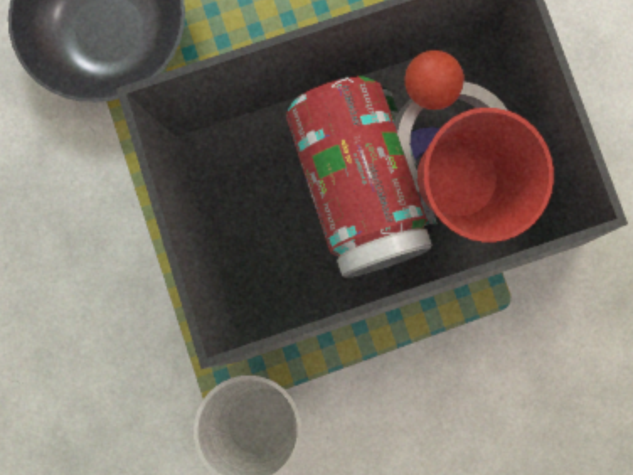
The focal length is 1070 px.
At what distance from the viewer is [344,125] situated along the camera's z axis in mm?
733

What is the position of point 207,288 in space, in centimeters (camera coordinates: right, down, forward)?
(-8.1, 3.8, 81.4)

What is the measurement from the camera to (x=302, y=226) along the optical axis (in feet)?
2.92

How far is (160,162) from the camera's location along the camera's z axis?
0.79 metres

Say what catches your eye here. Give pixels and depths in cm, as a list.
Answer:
- jar (357,176): 72.9 cm
- cup (248,430): 87.8 cm
- ball (433,80): 74.3 cm

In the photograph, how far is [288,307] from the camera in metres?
0.89

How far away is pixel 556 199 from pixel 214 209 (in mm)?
284

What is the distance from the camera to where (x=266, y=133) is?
35.38 inches

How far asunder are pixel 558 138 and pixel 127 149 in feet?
1.18

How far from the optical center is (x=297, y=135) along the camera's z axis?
756mm

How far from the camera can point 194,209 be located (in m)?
0.88

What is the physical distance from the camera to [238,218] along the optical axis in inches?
35.21

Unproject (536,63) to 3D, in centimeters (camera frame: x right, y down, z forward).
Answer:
(16.6, -13.1, 79.2)
